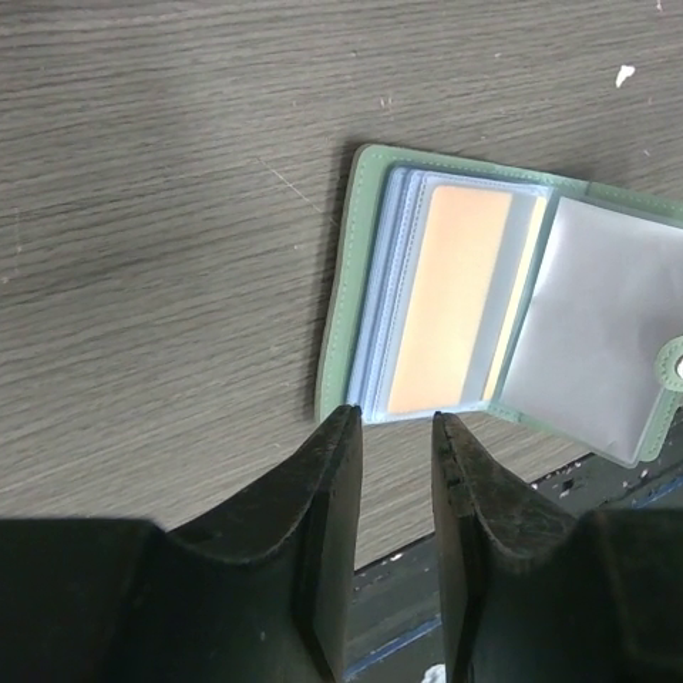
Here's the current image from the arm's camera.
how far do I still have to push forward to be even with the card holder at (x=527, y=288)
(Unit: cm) Around 9.1 centimeters
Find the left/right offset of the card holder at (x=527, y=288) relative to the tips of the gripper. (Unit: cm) 5.1 centimeters to the right
